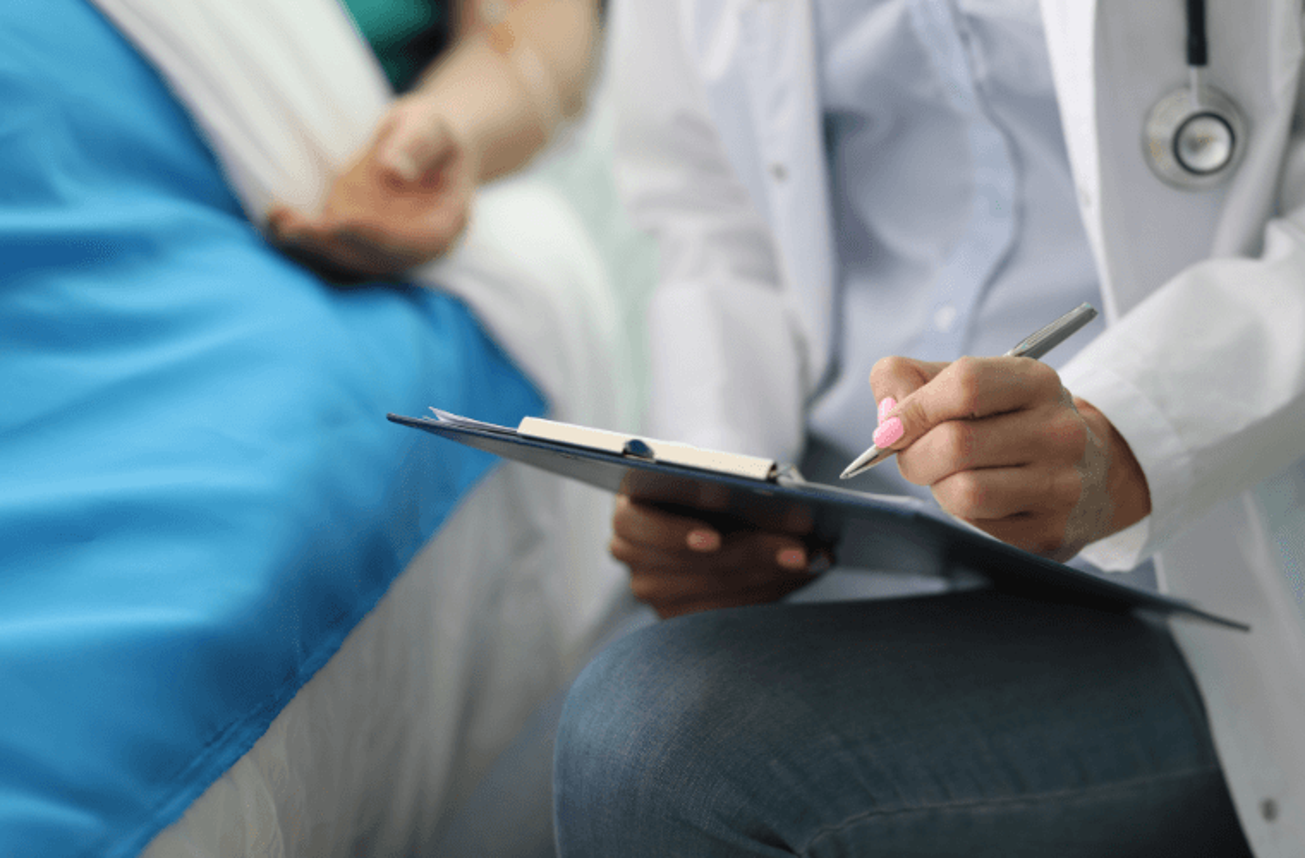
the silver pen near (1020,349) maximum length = 11 cm
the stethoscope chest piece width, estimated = 5 cm
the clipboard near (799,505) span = 35 cm
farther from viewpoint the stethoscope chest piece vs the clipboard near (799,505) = the stethoscope chest piece
